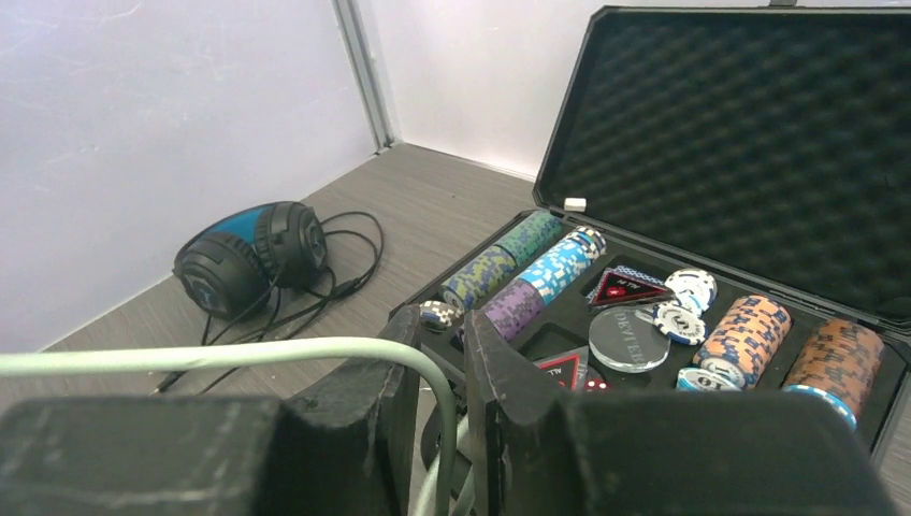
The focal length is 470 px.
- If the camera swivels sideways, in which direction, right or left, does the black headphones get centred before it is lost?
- Left.
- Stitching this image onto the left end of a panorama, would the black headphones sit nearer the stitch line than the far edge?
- No.
